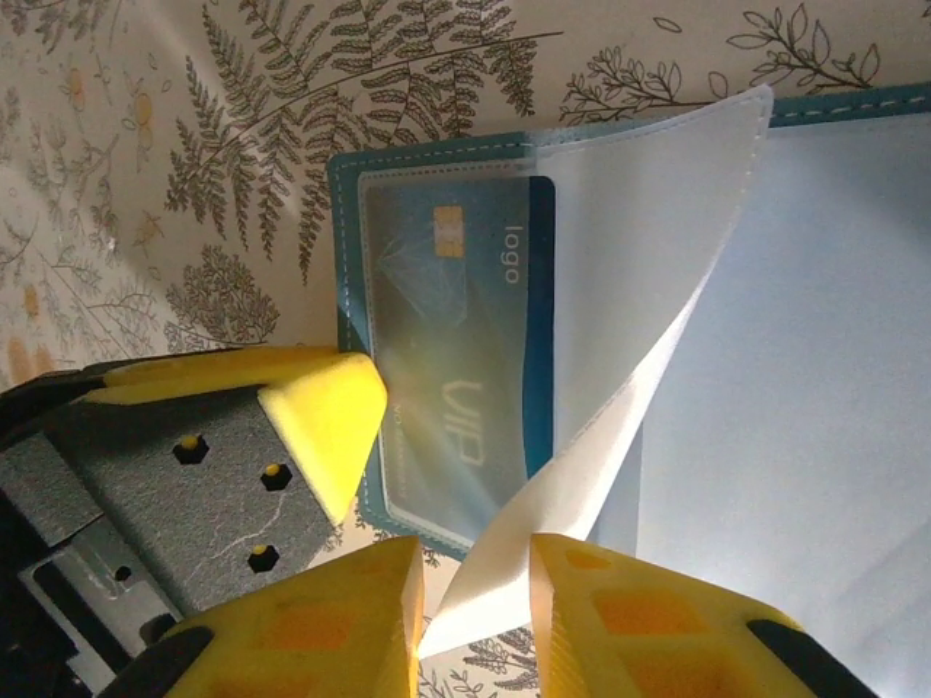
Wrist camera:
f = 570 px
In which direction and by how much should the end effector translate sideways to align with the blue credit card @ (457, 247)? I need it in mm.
3 millimeters left
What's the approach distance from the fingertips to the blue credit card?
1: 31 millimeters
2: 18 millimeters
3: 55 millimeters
3
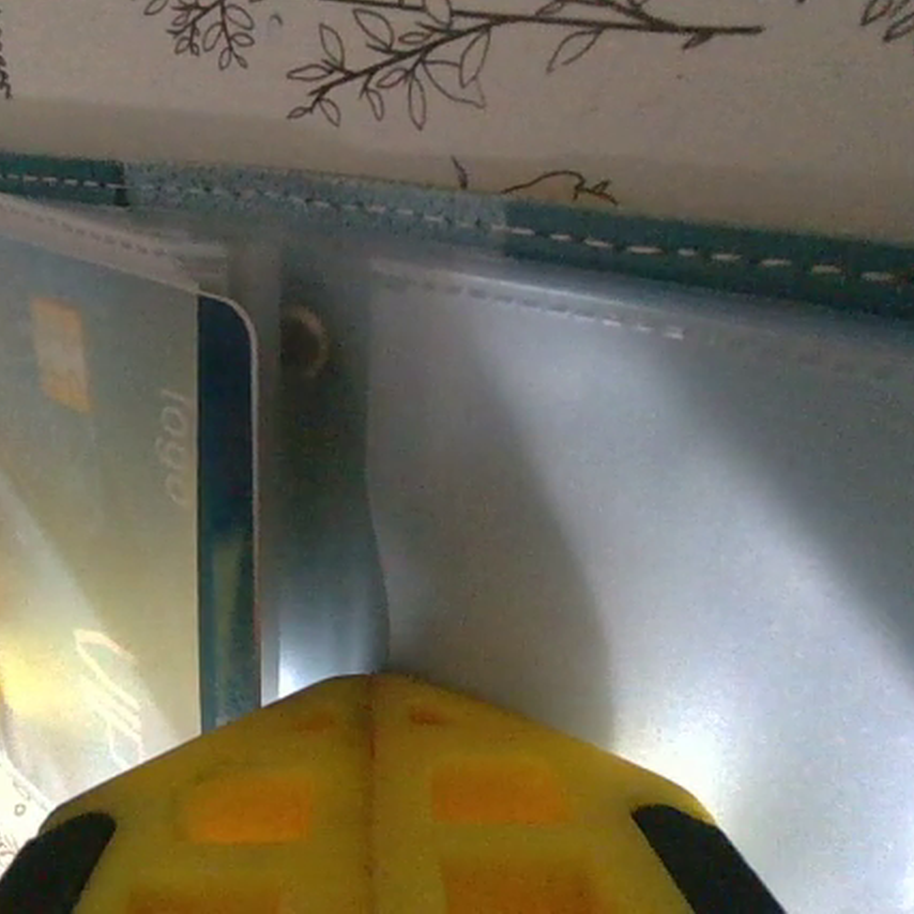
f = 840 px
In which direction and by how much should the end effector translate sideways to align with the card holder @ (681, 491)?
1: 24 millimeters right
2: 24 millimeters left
1
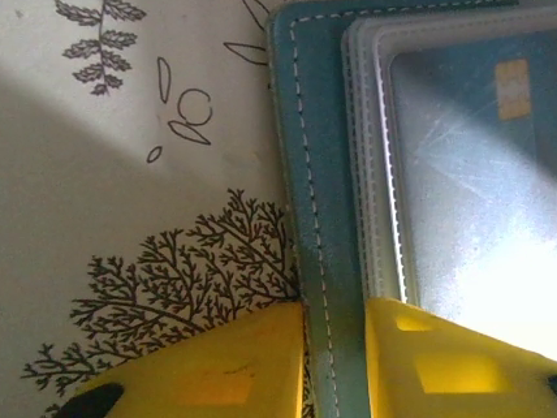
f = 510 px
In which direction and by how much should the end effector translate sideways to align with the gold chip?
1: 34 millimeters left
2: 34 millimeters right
2
